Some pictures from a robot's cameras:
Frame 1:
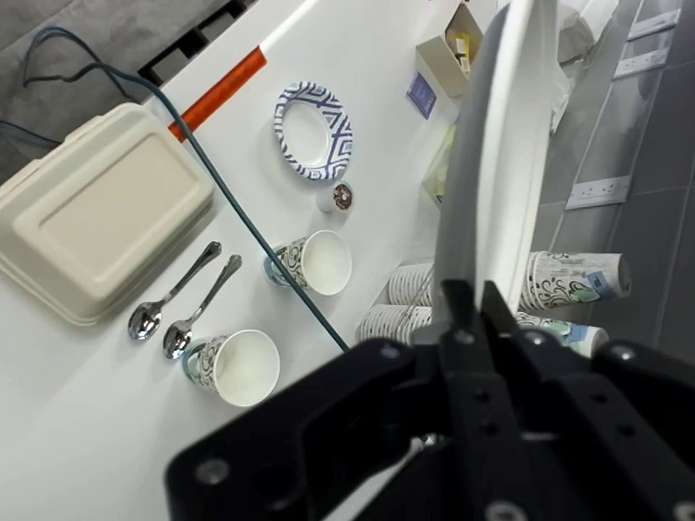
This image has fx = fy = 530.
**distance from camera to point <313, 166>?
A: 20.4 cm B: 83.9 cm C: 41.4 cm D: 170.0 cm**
B

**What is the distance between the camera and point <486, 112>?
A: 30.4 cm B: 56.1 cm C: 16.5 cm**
C

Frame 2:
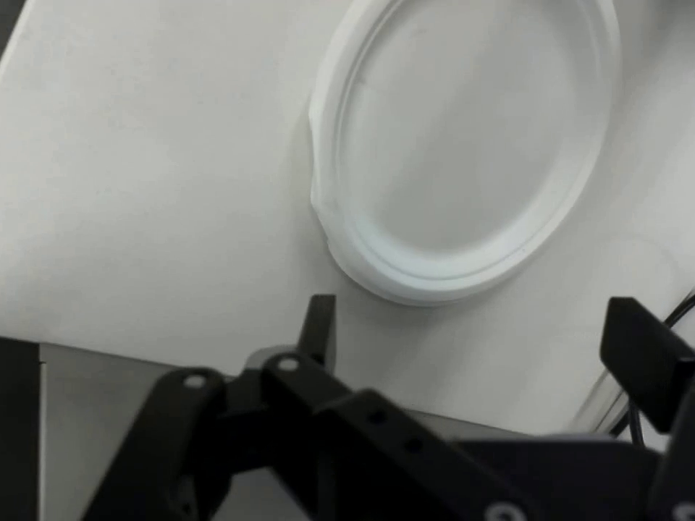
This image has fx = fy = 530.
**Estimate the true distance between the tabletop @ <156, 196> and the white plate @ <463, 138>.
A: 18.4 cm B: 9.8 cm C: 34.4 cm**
A

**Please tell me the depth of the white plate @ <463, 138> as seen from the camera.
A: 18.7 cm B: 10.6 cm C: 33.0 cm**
C

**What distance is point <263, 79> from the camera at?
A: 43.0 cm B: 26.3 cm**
B

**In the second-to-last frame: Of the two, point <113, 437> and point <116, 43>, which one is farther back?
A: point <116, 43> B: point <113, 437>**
A

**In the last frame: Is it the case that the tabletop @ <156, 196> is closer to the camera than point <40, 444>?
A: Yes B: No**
B

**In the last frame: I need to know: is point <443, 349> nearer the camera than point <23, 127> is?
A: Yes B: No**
B

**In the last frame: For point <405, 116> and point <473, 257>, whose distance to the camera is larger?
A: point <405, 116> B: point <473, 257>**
B

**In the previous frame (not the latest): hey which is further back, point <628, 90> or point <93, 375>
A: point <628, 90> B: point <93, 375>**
A

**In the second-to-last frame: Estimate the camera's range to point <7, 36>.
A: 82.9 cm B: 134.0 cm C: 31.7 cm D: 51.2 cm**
B

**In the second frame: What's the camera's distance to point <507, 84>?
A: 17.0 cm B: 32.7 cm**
B

